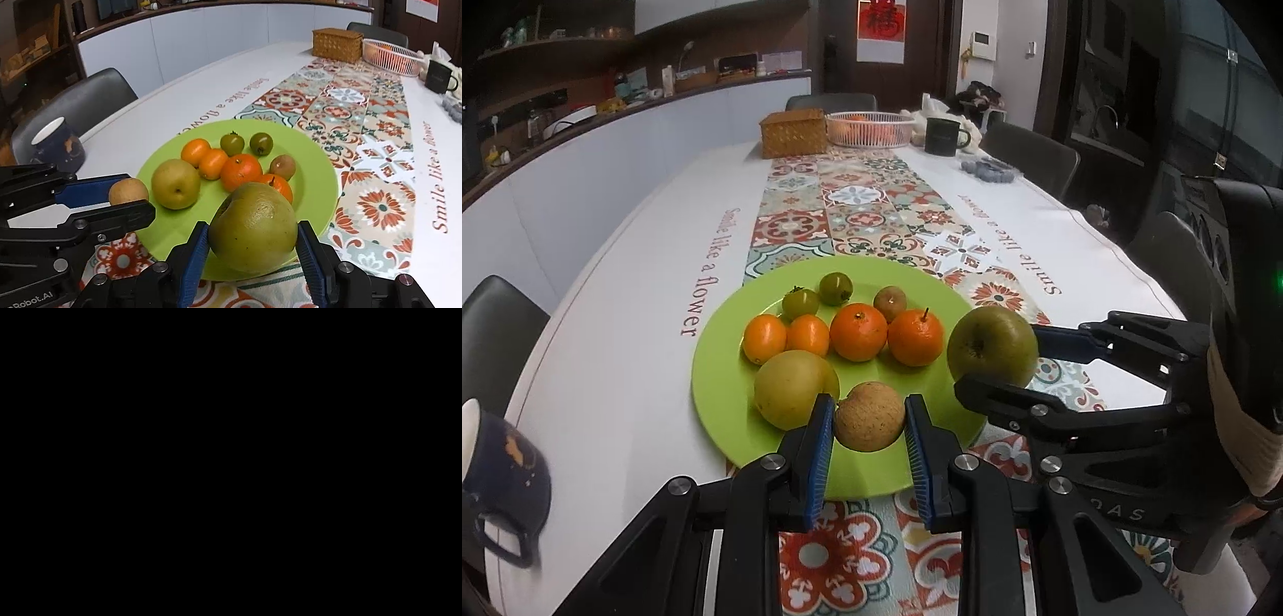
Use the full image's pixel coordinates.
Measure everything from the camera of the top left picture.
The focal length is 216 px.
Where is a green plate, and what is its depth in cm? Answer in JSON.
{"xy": [319, 179], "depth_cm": 21.1}
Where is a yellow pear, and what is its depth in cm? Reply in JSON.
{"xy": [176, 183], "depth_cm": 18.5}
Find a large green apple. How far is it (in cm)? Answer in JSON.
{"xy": [255, 225], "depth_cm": 9.4}
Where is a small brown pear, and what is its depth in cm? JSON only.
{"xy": [127, 191], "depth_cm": 11.4}
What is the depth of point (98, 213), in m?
0.088
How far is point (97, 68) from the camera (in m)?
0.684
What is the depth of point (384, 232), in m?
0.176
